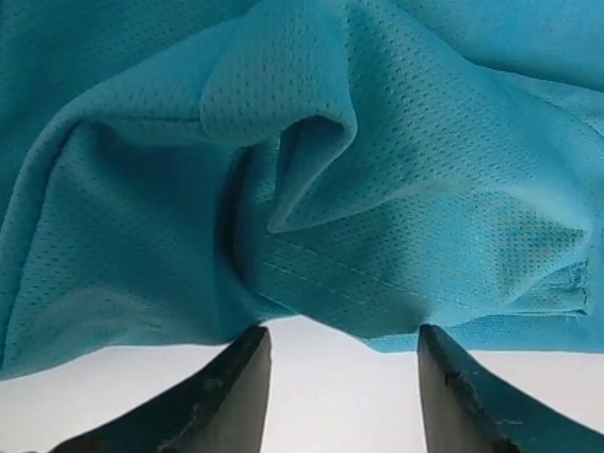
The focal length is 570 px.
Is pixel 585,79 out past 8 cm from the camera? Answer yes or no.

Yes

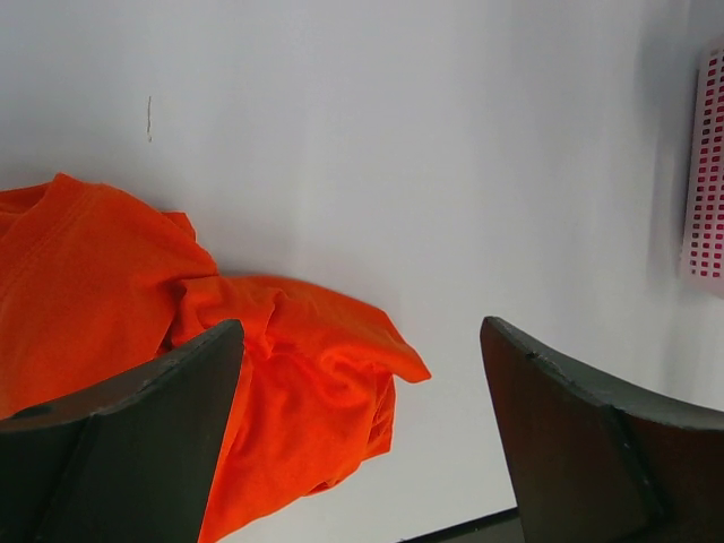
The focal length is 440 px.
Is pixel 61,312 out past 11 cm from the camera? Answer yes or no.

Yes

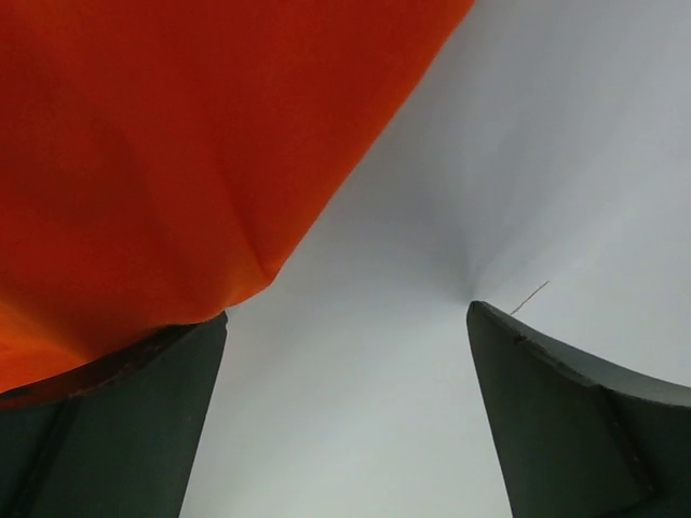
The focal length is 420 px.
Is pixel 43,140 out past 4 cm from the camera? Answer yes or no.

Yes

